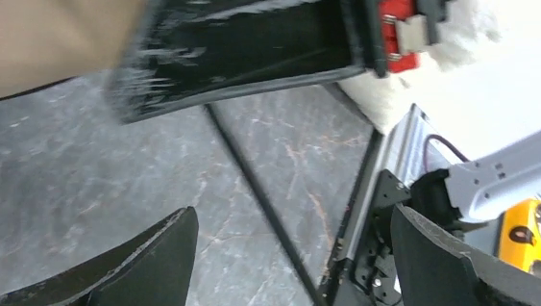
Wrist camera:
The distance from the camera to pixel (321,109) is 24 inches.
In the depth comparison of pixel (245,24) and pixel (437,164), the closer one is pixel (245,24).
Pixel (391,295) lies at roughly 21 inches from the camera.
